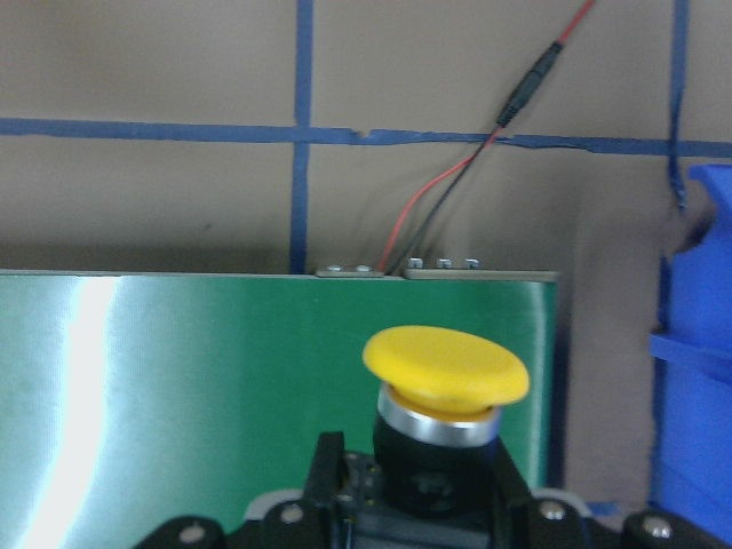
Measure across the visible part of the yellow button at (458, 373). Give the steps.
Physical size ≈ 4.4 cm
Opposite edges: (364, 353), (527, 389)
Size in pixels = √((527 − 364)² + (389 − 353)²) = 167 px
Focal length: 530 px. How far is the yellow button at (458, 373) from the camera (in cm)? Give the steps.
Depth = focal length × physical size ÷ size in pixels = 530 × 4.4 ÷ 167 = 14.0 cm
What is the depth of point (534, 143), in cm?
33.2
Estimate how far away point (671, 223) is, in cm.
34.2
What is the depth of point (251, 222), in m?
0.33
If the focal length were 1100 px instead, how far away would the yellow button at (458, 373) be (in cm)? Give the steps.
Depth = focal length × physical size ÷ size in pixels = 1100 × 4.4 ÷ 167 = 29.0 cm
